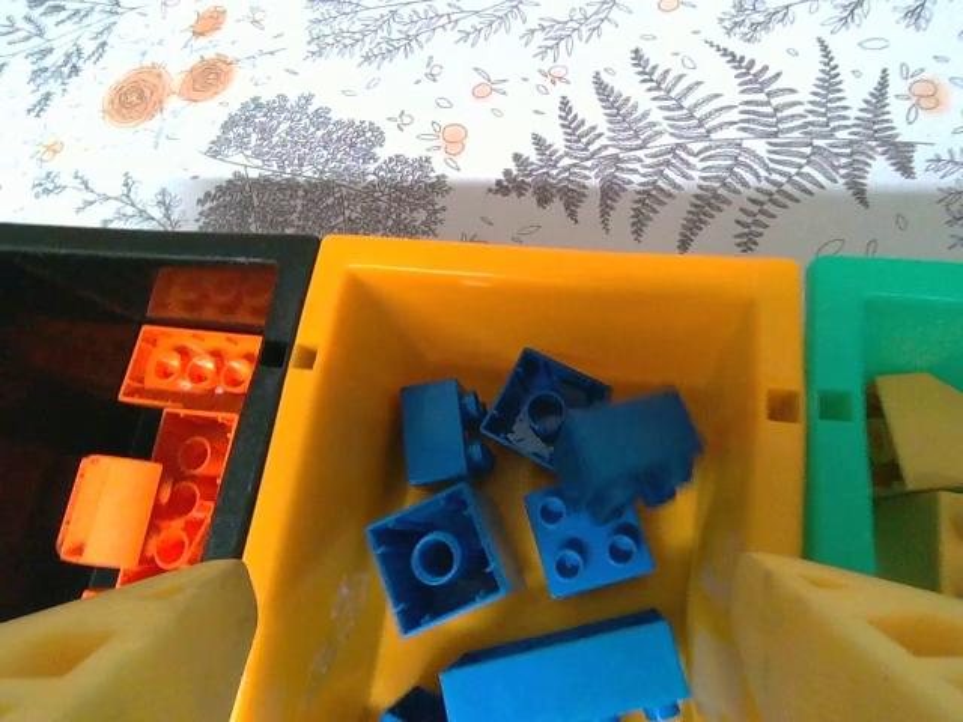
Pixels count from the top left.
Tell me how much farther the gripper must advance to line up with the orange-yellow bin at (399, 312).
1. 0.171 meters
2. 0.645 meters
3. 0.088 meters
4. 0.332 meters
3.
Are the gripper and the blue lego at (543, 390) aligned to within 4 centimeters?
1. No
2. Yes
2.
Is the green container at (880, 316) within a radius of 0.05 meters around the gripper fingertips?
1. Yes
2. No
2.
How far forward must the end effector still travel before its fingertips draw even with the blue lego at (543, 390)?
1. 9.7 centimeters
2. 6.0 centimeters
1.
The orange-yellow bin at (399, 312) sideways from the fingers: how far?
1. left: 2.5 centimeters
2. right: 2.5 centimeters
1.
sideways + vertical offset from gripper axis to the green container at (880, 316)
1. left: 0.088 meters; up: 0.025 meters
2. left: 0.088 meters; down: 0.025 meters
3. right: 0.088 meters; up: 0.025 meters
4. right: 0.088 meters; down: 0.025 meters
3.
